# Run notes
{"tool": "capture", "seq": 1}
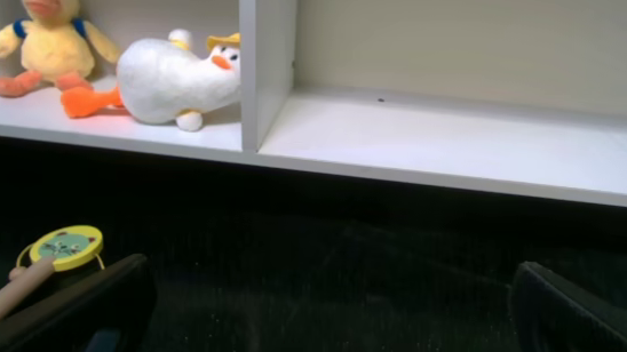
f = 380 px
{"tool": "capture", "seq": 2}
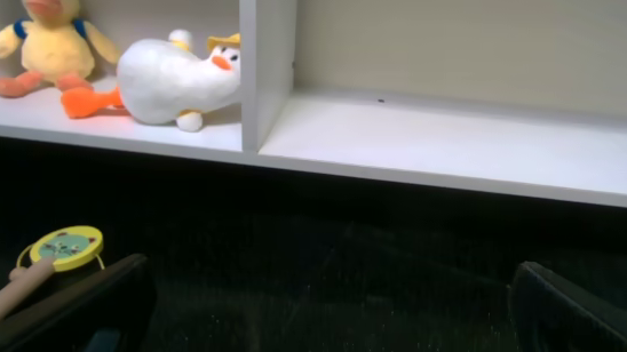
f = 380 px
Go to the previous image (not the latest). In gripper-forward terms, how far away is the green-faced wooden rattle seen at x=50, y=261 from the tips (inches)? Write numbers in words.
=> Four inches.
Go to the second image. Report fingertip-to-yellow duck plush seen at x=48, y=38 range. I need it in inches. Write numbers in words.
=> Seventeen inches.
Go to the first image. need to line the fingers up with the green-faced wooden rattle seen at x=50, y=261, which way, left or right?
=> Left.
